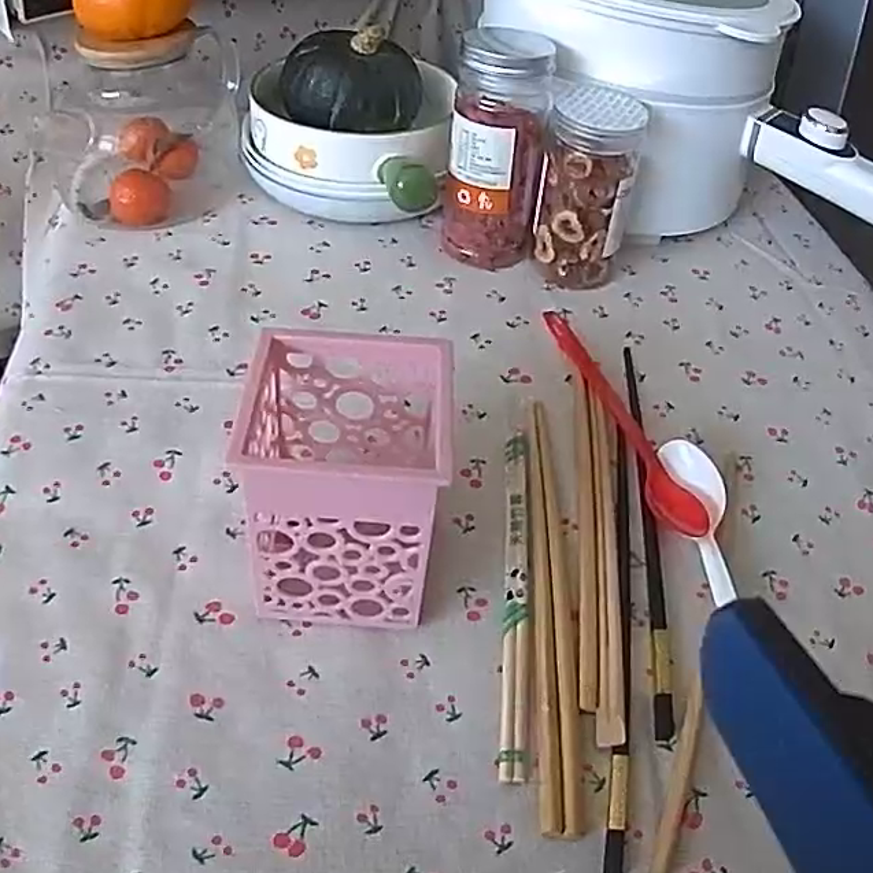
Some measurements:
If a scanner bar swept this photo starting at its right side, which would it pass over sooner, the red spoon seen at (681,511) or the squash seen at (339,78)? the red spoon
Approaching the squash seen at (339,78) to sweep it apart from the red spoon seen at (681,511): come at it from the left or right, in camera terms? right
